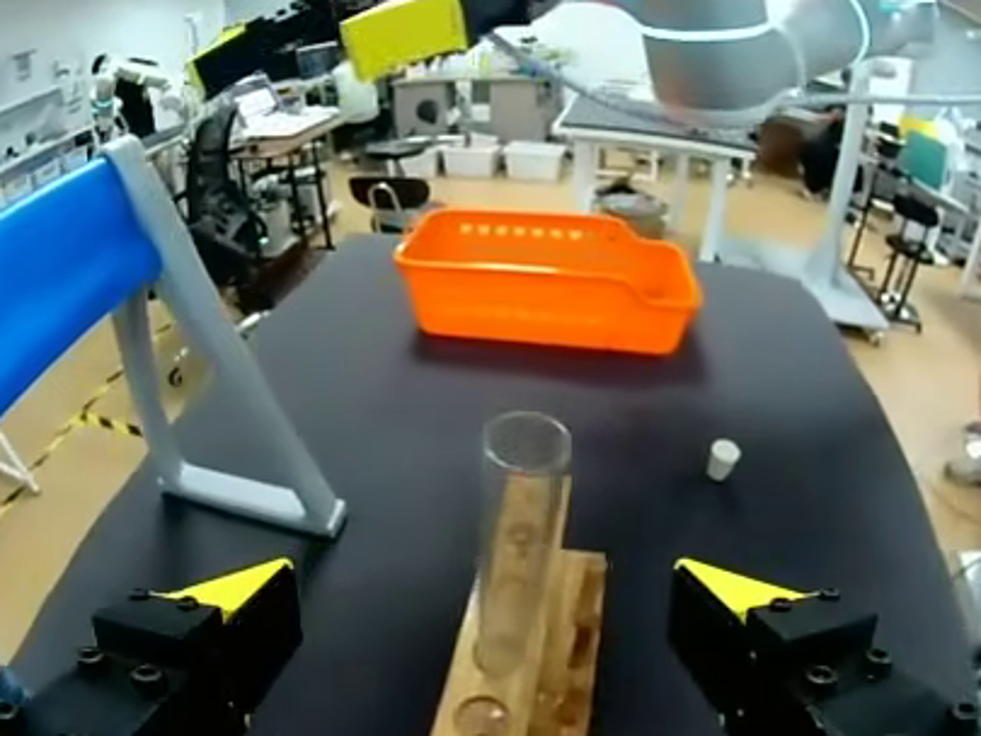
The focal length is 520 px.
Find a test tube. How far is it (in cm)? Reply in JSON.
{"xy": [521, 507], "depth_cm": 12.1}
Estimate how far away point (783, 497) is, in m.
0.346
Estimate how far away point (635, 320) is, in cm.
46.6
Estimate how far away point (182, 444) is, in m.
0.404
